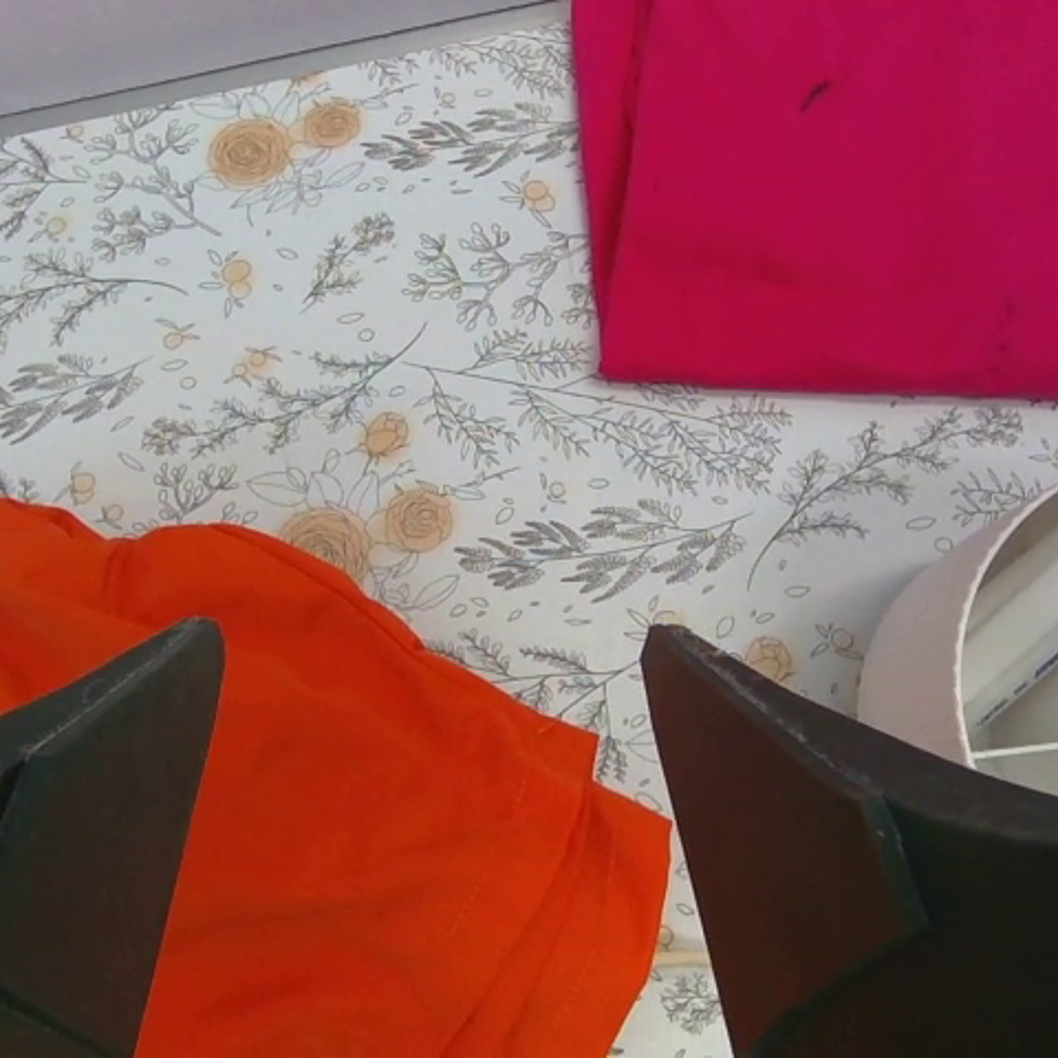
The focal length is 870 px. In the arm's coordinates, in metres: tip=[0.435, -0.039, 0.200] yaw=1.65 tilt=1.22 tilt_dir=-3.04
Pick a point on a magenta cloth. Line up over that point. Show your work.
Magenta cloth: pixel (878, 199)
Spot straight below the gripper: (464, 740)
Error right in the picture ≈ 0.169 m
Error up in the picture ≈ 0.213 m
Picture right, in the arm's axes = (cos(yaw), sin(yaw)) = (cos(1.65), sin(1.65)) = (-0.079, 0.997)
Picture up, in the arm's axes = (-sin(yaw), cos(yaw)) = (-0.997, -0.079)
Move = error right · picture right + error up · picture up = 0.169 · (-0.079, 0.997) + 0.213 · (-0.997, -0.079) = (-0.226, 0.152) m
Goal = tip + move = (0.435, -0.039) + (-0.226, 0.152) = (0.209, 0.113) m
Length of the move = √((-0.226)² + 0.152²) = 0.272 m
Lined up to begin with (within 0.02 m)? 0.272 ≥ 0.02, so no
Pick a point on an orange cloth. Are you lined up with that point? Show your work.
Orange cloth: pixel (303, 818)
Spot straight below the gripper: (464, 740)
Error right in the picture ≈ -0.049 m
Error up in the picture ≈ -0.026 m
Picture right, in the arm's axes = (cos(yaw), sin(yaw)) = (cos(1.65), sin(1.65)) = (-0.079, 0.997)
Picture up, in the arm's axes = (-sin(yaw), cos(yaw)) = (-0.997, -0.079)
Move = error right · picture right + error up · picture up = -0.049 · (-0.079, 0.997) + (-0.026) · (-0.997, -0.079) = (0.030, -0.047) m
Goal = tip + move = (0.435, -0.039) + (0.030, -0.047) = (0.465, -0.086) m
Length of the move = √(0.030² + (-0.047)²) = 0.056 m
Lined up (within 0.02 m)? 0.056 ≥ 0.02, so no
